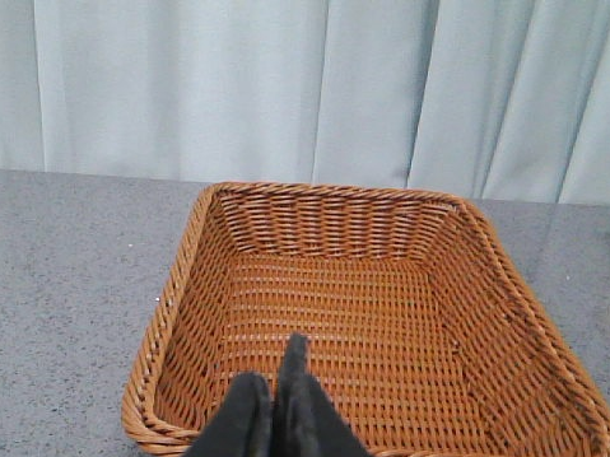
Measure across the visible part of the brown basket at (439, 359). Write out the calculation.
Actual span ≈ 24.6 cm
Edges: (161, 300), (588, 377)
Span in pixels = √((588 − 161)² + (377 − 300)²) = 434 px
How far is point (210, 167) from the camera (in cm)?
74.5
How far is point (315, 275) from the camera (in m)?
0.540
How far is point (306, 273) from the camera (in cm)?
54.1
